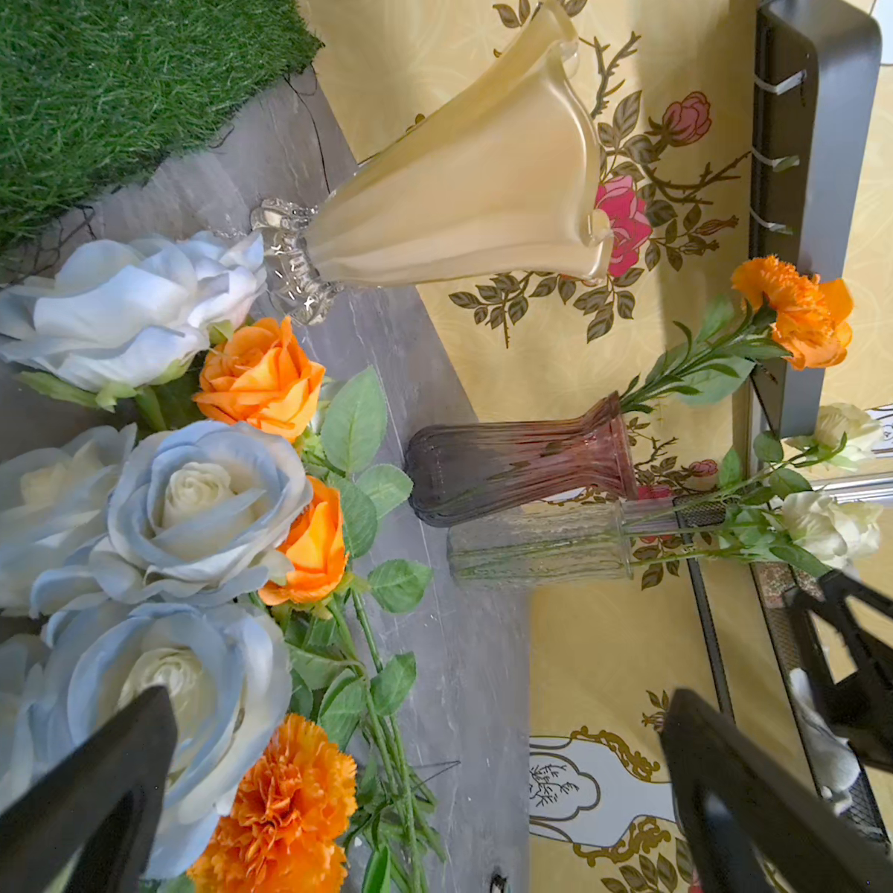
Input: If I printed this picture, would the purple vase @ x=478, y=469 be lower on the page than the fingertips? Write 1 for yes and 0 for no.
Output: 0
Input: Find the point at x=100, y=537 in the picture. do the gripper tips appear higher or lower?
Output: lower
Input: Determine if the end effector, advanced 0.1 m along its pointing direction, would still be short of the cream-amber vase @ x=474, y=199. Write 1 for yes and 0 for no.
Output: 1
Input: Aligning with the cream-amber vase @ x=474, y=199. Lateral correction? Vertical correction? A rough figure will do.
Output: 0.04 m right and 0.07 m up
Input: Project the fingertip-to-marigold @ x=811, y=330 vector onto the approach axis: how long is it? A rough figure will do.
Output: 0.26 m
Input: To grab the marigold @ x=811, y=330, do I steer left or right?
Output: right
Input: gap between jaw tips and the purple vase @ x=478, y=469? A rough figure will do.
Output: 0.41 m
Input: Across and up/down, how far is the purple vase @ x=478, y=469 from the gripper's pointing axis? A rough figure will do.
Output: 0.07 m right and 0.17 m down
